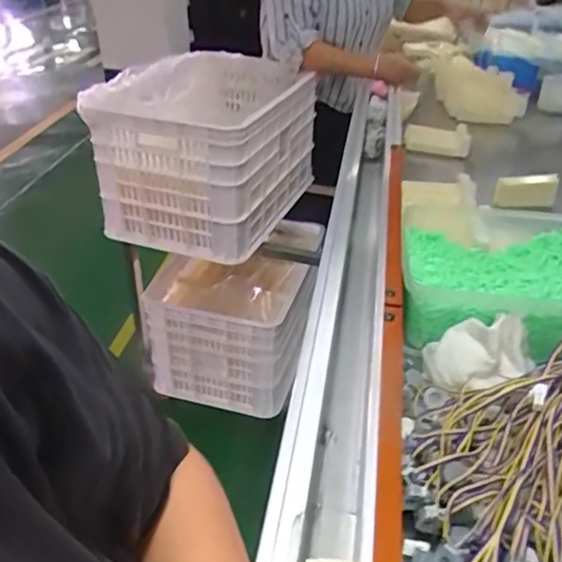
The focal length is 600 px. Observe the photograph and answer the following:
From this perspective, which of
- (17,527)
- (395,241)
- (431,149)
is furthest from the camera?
(431,149)

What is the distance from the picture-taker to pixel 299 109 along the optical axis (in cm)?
141.5

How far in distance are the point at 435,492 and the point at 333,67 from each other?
1.21m

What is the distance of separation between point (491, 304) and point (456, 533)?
0.961 feet

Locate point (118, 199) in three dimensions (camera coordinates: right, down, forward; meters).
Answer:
(-0.355, -0.177, 1.311)

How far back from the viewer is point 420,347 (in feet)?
2.61

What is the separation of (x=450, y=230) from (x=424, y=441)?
1.917 ft

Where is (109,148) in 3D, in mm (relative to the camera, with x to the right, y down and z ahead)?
(-359, -277, 1257)

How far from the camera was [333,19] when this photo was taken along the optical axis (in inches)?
58.85

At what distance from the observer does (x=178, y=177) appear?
1.23 meters

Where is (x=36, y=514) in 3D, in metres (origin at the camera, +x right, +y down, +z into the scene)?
(-0.091, 0.087, 0.224)

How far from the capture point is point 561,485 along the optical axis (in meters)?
0.58

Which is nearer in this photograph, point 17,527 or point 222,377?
point 17,527

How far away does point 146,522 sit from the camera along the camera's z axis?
1.093 ft

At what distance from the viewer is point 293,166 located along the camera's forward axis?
1513 mm

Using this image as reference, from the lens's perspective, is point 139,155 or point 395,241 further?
point 139,155

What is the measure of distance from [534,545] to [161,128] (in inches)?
37.47

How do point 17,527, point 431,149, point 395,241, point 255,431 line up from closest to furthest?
point 17,527
point 395,241
point 431,149
point 255,431

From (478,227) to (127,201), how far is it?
2.392ft

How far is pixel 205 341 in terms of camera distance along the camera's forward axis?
151.5 centimetres

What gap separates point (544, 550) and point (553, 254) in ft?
1.52

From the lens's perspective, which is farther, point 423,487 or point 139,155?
point 139,155

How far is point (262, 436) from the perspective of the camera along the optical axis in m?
1.70
